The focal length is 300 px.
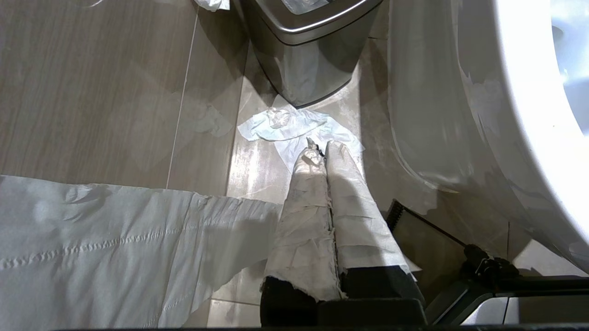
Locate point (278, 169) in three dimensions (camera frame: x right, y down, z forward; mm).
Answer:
(-36, -1, 657)

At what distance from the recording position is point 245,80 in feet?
2.253

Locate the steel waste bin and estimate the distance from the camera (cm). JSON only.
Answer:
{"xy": [303, 51], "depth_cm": 42.3}

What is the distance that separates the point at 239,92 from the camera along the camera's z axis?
0.674 m

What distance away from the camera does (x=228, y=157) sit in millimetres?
651

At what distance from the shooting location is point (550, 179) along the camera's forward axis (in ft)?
0.742

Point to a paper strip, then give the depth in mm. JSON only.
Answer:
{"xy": [106, 248], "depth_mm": 121}

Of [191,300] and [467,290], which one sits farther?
[467,290]

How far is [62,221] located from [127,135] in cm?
21.6

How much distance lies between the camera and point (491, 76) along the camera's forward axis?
25.6 centimetres

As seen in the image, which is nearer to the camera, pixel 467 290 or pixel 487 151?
pixel 487 151

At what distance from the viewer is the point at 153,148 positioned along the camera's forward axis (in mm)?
339

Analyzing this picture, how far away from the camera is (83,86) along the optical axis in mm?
224

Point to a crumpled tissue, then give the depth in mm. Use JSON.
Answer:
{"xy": [285, 126], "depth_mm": 658}

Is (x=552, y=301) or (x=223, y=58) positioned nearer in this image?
(x=552, y=301)

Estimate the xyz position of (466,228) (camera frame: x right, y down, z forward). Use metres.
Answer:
(0.360, 0.122, 0.620)

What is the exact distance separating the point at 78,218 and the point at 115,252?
3.0cm

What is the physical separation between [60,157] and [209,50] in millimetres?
309

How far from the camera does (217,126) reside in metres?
0.548

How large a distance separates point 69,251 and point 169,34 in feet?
0.995
